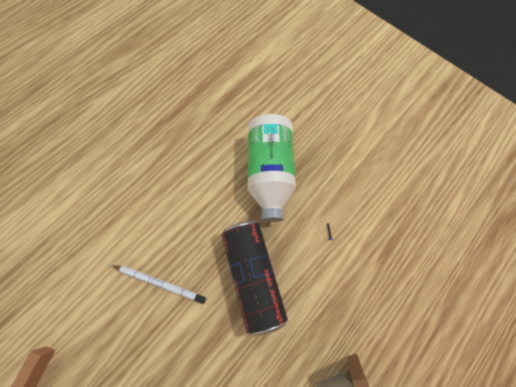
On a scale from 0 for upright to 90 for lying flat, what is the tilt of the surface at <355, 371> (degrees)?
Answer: ~0 deg
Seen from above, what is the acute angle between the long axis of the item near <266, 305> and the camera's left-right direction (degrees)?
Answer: ~74 deg
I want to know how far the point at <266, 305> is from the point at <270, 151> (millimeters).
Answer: ~193 millimetres
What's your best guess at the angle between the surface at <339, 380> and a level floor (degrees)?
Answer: ~90 deg
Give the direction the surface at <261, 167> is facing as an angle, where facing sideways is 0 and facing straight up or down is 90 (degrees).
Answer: ~63 deg
